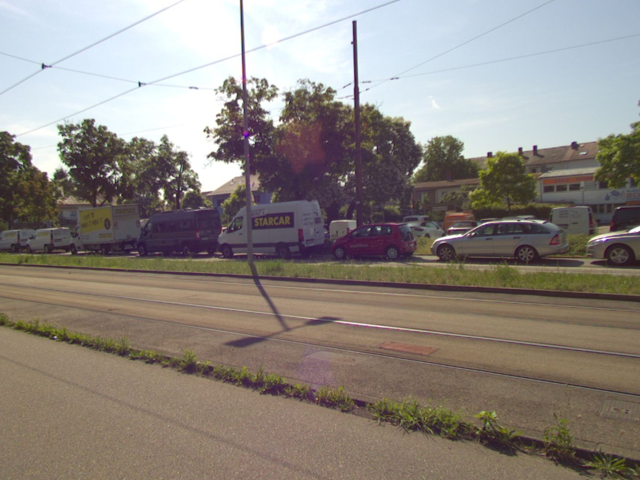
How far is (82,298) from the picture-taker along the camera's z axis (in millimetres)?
11434

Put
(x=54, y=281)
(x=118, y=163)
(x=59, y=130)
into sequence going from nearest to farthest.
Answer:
(x=54, y=281) → (x=118, y=163) → (x=59, y=130)

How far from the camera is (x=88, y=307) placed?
33.0 ft

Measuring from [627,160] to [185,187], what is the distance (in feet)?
106

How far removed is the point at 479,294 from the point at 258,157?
62.6ft

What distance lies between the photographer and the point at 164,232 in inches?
1107

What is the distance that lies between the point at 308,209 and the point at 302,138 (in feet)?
17.7

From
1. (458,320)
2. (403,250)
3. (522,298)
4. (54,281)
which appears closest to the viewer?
(458,320)

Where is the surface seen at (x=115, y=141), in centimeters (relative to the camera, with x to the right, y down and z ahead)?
(-1509, -711, 3518)

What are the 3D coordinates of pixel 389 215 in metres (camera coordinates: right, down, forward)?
(9.78, -3.42, 73.69)

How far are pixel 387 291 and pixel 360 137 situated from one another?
15572mm

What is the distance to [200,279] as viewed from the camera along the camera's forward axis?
14.6 meters

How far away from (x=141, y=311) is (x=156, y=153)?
24177 mm

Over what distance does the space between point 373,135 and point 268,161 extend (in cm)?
548

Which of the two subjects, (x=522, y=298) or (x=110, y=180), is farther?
(x=110, y=180)

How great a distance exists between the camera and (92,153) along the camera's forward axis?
35632 millimetres

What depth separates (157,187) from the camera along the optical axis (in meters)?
31.5

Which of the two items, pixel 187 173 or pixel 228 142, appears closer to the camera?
pixel 228 142

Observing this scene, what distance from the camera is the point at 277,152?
25229mm

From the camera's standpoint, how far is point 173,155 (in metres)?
29.6

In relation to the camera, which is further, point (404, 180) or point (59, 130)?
point (404, 180)

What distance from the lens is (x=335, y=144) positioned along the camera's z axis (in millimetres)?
25139

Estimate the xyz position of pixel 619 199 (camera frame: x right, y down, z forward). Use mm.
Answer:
(39553, -5273, 72974)
